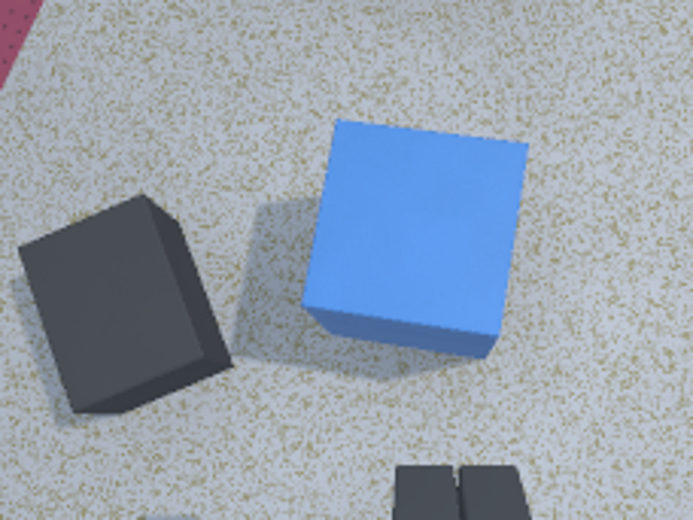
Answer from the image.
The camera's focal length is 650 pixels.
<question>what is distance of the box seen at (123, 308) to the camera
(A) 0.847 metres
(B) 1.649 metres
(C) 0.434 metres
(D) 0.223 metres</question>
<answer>D</answer>
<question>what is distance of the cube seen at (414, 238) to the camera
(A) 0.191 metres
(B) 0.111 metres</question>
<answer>A</answer>
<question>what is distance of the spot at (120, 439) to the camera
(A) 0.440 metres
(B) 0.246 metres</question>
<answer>B</answer>
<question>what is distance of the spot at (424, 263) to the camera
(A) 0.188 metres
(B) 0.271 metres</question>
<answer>A</answer>
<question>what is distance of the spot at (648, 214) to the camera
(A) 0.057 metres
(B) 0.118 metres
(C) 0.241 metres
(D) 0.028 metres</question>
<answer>C</answer>
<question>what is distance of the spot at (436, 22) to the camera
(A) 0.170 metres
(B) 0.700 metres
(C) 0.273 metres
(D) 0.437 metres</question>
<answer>C</answer>
